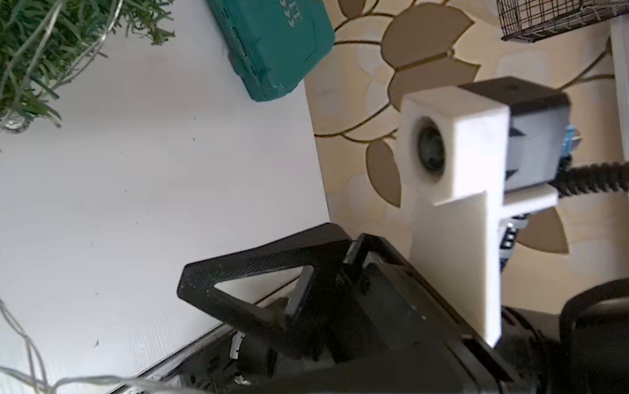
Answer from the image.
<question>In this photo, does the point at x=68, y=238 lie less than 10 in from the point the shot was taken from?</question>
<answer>no</answer>
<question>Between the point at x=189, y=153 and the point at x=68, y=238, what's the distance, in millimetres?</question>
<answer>171 mm</answer>
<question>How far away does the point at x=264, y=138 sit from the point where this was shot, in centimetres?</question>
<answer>61.9 cm</answer>
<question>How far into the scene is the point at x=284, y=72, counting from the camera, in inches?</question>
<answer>23.1 in</answer>
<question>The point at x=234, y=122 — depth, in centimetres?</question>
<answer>57.3 cm</answer>
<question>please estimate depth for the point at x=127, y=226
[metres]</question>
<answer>0.433 m</answer>
